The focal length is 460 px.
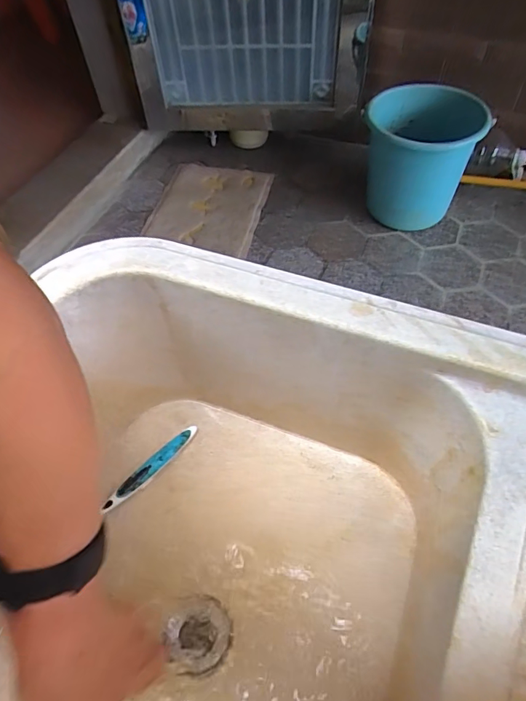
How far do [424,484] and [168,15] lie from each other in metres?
1.513

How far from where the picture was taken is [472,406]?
1.109 feet

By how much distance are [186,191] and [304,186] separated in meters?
0.417

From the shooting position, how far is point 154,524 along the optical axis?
1.570 ft

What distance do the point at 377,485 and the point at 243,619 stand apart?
0.185m

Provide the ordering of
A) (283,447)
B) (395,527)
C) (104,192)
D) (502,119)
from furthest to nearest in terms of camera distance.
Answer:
1. (104,192)
2. (502,119)
3. (283,447)
4. (395,527)

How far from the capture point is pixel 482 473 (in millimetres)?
329

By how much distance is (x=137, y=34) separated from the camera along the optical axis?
84.15 inches

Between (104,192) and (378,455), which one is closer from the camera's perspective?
(378,455)

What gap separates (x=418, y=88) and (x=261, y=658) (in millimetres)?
1443

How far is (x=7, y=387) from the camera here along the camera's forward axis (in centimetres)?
20.8

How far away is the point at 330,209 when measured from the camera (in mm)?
1507

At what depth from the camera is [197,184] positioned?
5.465 ft

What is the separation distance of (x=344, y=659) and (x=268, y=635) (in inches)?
2.76

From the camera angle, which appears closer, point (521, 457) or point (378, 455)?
point (521, 457)

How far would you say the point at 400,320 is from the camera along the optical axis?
355 millimetres

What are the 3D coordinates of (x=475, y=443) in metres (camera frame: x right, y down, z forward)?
(0.156, 0.068, 0.338)

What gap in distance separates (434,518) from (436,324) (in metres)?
0.179

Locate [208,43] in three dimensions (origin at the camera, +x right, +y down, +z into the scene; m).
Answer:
(-0.167, -0.948, 1.432)

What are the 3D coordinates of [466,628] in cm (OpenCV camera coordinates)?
(12.9, 17.6, 29.2)

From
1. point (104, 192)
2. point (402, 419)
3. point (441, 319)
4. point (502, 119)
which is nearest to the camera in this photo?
point (441, 319)

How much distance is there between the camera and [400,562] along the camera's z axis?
44.4 centimetres

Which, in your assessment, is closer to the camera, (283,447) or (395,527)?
(395,527)
